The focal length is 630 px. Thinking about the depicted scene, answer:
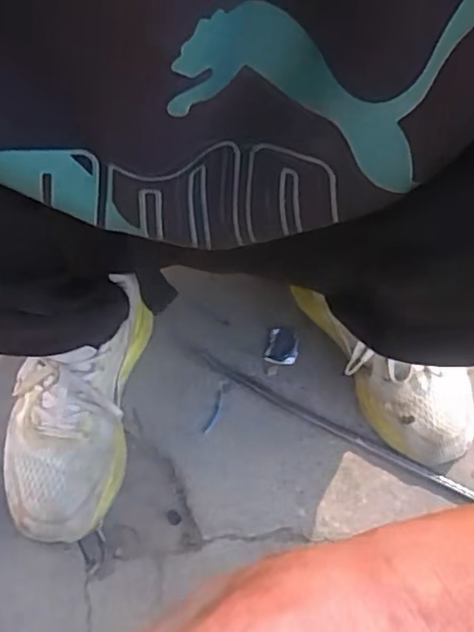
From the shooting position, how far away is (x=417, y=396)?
56.7 centimetres

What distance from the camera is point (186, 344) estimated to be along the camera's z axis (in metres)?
0.666

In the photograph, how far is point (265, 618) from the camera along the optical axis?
0.211 m

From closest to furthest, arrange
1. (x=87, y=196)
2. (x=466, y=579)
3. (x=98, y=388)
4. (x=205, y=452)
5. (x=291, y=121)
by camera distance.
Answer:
1. (x=466, y=579)
2. (x=291, y=121)
3. (x=87, y=196)
4. (x=98, y=388)
5. (x=205, y=452)

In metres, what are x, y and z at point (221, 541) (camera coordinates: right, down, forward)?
(-0.013, 0.209, 0.577)

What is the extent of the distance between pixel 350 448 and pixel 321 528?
8.2cm

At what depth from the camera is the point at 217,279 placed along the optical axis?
694 millimetres

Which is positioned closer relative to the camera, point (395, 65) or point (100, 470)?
point (395, 65)

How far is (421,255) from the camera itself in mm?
324

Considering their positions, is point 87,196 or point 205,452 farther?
point 205,452

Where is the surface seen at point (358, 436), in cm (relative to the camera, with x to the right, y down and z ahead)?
(12.1, 11.9, 61.0)

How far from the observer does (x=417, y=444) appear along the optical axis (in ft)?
1.895

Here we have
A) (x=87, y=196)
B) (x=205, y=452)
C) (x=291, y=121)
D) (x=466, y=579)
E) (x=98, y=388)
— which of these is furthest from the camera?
(x=205, y=452)

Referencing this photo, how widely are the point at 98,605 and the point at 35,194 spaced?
40.2 centimetres

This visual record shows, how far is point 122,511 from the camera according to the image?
59.9cm

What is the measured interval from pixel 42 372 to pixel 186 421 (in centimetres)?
15.3

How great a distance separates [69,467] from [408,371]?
0.311 m

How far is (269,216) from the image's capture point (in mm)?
291

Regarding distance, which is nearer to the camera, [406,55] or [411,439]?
[406,55]

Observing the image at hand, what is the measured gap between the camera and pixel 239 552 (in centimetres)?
57.1

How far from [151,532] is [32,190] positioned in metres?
0.402

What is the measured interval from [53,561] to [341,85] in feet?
1.629

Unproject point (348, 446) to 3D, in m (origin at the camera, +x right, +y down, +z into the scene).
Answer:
(0.110, 0.128, 0.606)
